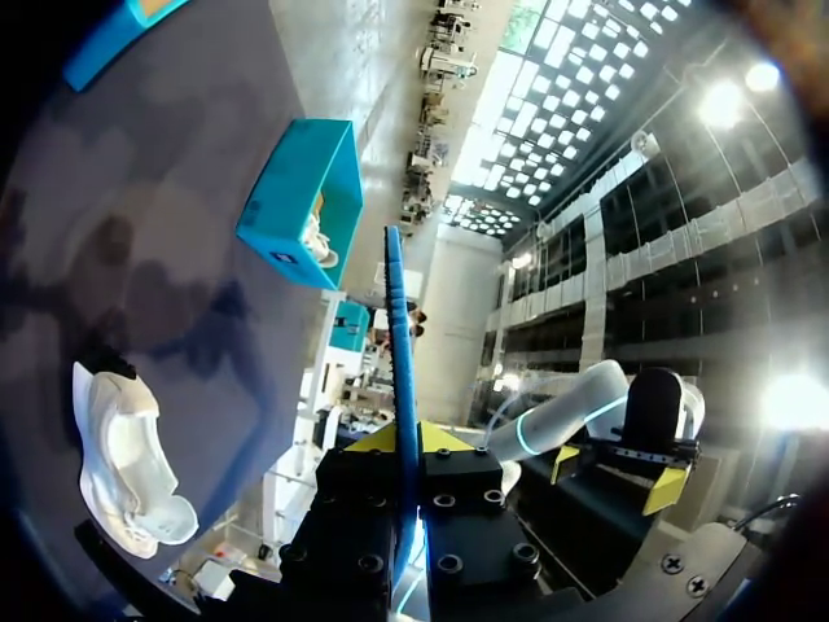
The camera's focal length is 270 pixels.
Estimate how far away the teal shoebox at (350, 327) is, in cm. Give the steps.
True span: about 29.2 cm
Edges: (345, 349), (356, 303)
Span in pixels = sqrt((356 - 345)^2 + (349 - 303)^2) = 47 px
Depth = focal length * true span / span in pixels = 270 * 29.2 / 47 = 167.7 cm
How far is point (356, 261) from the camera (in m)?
5.288
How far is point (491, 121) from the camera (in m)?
5.720
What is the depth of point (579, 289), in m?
5.850
